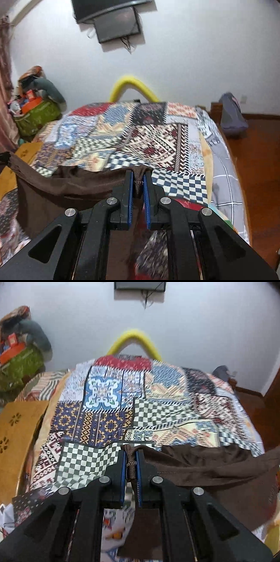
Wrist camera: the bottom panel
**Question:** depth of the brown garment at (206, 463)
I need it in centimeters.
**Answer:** approx. 25.2 centimeters

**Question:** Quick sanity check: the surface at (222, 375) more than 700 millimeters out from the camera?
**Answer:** yes

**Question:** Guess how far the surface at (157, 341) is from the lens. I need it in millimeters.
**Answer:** approx. 1078 millimeters

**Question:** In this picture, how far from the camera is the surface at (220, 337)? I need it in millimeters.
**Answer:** approx. 981 millimeters

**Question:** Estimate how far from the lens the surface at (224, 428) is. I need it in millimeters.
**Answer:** approx. 315 millimeters

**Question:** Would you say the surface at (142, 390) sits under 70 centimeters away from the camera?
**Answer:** yes

